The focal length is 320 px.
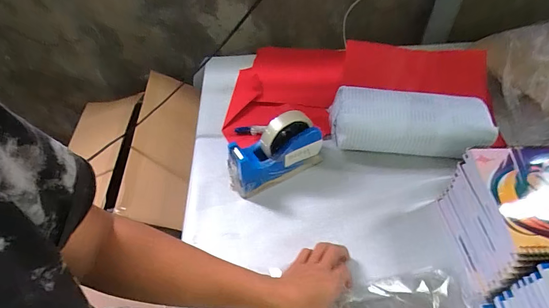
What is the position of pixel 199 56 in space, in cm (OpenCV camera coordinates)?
(-20.1, -26.2, 87.0)

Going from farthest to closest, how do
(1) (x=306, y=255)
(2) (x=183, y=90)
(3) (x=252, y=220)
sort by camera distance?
(2) (x=183, y=90)
(3) (x=252, y=220)
(1) (x=306, y=255)

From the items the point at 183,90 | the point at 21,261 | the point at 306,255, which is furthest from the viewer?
the point at 183,90

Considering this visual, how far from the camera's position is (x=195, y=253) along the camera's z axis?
36.8 cm

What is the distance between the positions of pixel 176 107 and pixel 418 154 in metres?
0.56

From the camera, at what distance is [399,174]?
0.56 metres

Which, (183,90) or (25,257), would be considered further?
(183,90)

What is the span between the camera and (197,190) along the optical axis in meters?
0.55

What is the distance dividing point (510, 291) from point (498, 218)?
0.288 feet

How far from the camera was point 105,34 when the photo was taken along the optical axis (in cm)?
85.9

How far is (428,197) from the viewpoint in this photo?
52.6cm

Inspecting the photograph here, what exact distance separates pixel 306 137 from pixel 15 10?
813 mm

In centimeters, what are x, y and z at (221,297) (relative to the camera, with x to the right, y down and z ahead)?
(-5.8, 15.7, 35.3)

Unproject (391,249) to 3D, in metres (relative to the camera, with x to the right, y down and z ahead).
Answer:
(0.170, 0.138, 0.468)

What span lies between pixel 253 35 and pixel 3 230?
0.77 meters

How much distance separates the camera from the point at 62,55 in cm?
89.3

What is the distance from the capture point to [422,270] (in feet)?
1.42

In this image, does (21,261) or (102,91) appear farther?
(102,91)

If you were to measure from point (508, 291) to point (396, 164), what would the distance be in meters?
0.24

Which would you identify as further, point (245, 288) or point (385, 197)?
point (385, 197)

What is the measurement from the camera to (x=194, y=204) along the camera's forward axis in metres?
0.53

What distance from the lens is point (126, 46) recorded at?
0.89 m

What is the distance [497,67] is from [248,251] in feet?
1.95
